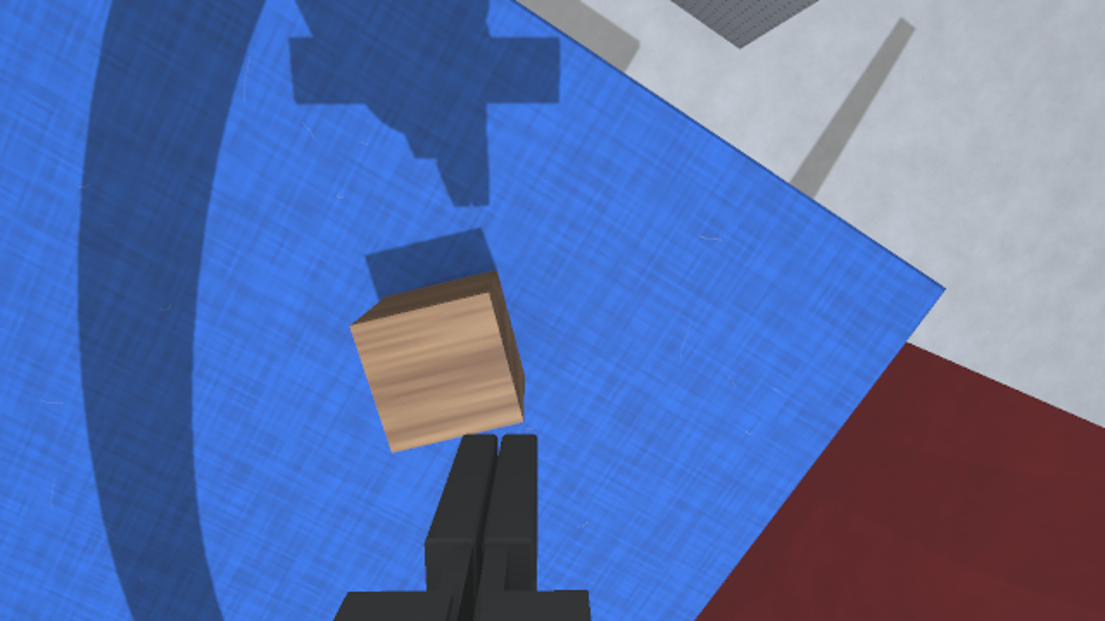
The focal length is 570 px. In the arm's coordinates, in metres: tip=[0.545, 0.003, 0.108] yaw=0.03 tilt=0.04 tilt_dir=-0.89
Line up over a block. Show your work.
Block: at (442, 361)
Spot straight below the gripper: (517, 309)
Error right in the image ~ -0.029 m
Error up in the image ~ -0.008 m
Image right, in the arm's axes = (cos(yaw), sin(yaw)) = (cos(0.03), sin(0.03)) = (1.000, 0.030)
Image up, in the arm's axes = (-sin(yaw), cos(yaw)) = (-0.030, 1.000)
Move = error right * image right + error up * image up = -0.029 * (1.000, 0.030) + (-0.008) * (-0.030, 1.000) = (-0.029, -0.009) m
Target = tip + move = (0.545, 0.003) + (-0.029, -0.009) = (0.516, -0.006) m
Length of the move = sqrt((-0.029)**2 + (-0.009)**2) = 0.030 m
Lined up before the move (within 0.02 m)? 0.030 >= 0.02, so no
